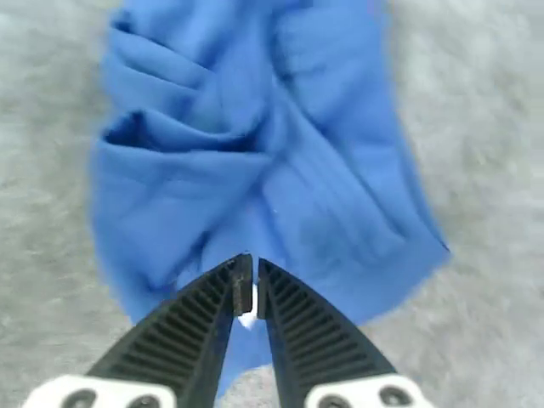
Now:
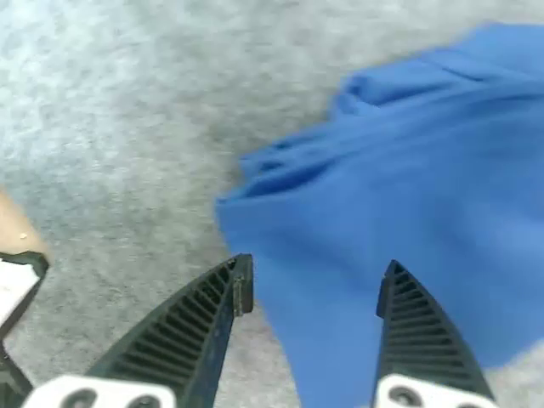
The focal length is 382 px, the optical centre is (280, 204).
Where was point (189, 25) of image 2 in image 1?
out of view
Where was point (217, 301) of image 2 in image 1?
on the gripper
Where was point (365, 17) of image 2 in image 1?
out of view
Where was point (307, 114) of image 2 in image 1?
[91, 62]
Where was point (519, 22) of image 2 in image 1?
out of view
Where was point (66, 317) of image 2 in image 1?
out of view
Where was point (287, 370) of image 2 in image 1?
hidden
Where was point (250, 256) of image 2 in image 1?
on the gripper
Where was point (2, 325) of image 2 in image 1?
out of view
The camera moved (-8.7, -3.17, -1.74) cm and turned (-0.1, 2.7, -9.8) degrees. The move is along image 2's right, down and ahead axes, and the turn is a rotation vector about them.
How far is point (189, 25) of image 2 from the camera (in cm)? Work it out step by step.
In image 1: out of view, so can't triangulate
Depth ≈ 16.0 cm
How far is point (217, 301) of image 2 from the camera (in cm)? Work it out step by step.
In image 1: it moves with the camera, so can't triangulate
Depth ≈ 11.1 cm
